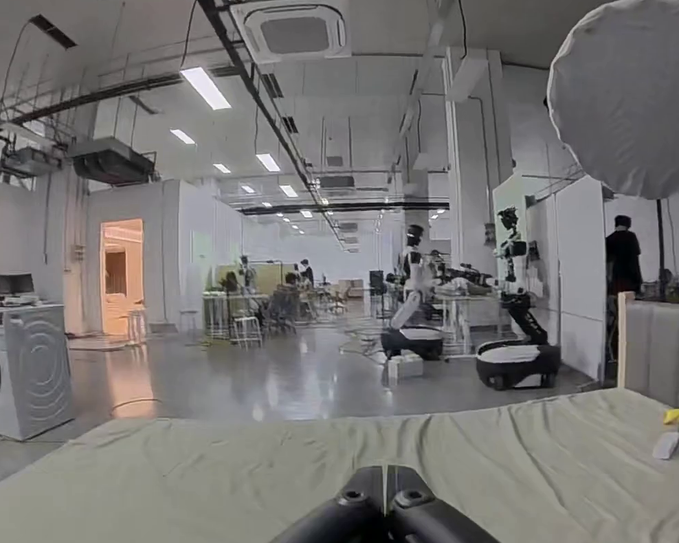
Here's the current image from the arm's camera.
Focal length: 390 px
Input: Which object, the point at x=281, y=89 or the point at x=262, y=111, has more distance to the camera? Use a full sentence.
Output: Out of the point at x=281, y=89 and the point at x=262, y=111, the one further from the camera is the point at x=281, y=89.
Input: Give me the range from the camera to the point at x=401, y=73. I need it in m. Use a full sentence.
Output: The camera is separated from the point at x=401, y=73 by 7.10 m.
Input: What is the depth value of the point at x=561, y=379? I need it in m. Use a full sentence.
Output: The z-distance from the camera to the point at x=561, y=379 is 2.95 m.
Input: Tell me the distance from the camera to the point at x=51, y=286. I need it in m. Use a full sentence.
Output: From where the picture was taken, the point at x=51, y=286 is about 6.39 m away.
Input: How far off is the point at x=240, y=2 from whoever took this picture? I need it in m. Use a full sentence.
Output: Measured from the camera, the point at x=240, y=2 is 2.87 m away.
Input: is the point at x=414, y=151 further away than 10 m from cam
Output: No
